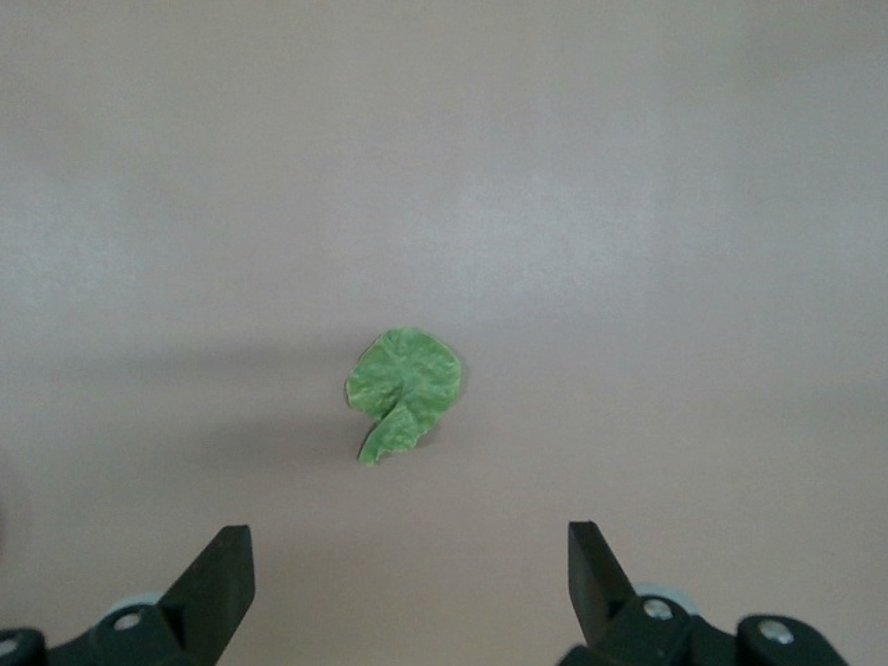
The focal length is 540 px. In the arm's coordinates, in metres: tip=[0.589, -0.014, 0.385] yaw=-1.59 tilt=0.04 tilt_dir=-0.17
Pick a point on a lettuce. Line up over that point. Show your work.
Lettuce: at (404, 389)
Where the gripper would land: (430, 365)
Offset right in the image ≈ -0.028 m
Offset up in the image ≈ -0.024 m
Image right, in the arm's axes = (cos(yaw), sin(yaw)) = (cos(-1.59), sin(-1.59)) = (-0.019, -1.000)
Image up, in the arm's axes = (-sin(yaw), cos(yaw)) = (1.000, -0.019)
Move = offset right * image right + offset up * image up = -0.028 * (-0.019, -1.000) + (-0.024) * (1.000, -0.019) = (-0.023, 0.028) m
New position = tip + move = (0.589, -0.014) + (-0.023, 0.028) = (0.566, 0.014) m
Distance to move = sqrt((-0.023)^2 + 0.028^2) = 0.036 m
Already lined up (within 0.02 m)? 0.036 >= 0.02, so no
